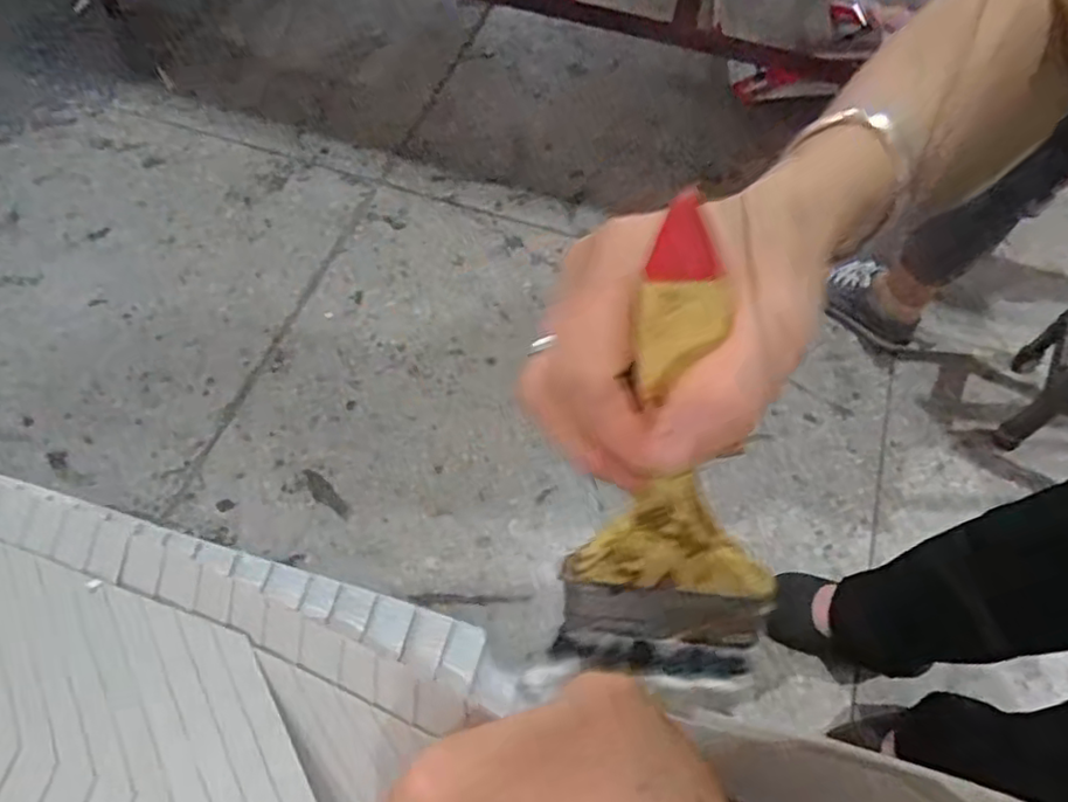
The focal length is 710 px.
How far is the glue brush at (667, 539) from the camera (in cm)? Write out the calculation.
Opposite edges: (695, 190), (565, 658)
True size parallel to the image plane ~ 15.3 cm
Size in the image = sqrt((695 - 565)**2 + (658 - 190)**2) = 486 px
Depth = focal length * true size / size in the image = 710 * 15.3 / 486 = 22.4 cm
